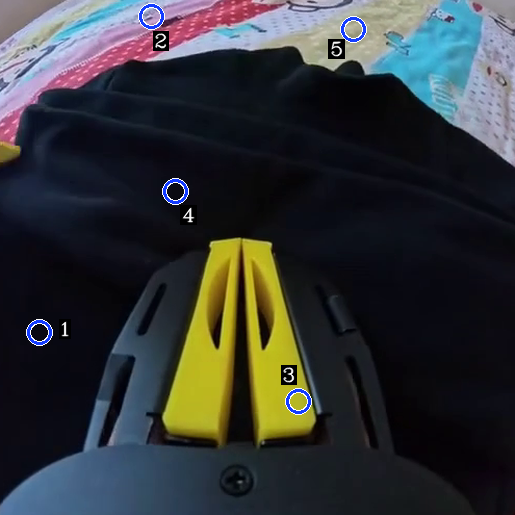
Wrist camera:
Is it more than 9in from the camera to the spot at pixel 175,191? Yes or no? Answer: No.
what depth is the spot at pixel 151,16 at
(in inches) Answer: In camera coordinates, the spot at pixel 151,16 has a depth of 14.9in.
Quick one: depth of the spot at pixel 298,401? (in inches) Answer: The z-distance from the camera to the spot at pixel 298,401 is 2.5in.
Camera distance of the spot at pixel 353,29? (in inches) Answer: In this image, the depth of the spot at pixel 353,29 is roughly 12.4in.
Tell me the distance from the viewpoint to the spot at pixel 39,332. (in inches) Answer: The distance from the camera to the spot at pixel 39,332 is 5.4in.
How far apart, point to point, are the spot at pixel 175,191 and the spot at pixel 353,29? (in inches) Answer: Between the spot at pixel 175,191 and the spot at pixel 353,29, the distance is 14.1in.
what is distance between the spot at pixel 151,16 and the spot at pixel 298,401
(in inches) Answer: The 3D distance between the spot at pixel 151,16 and the spot at pixel 298,401 comes to 23.1in.
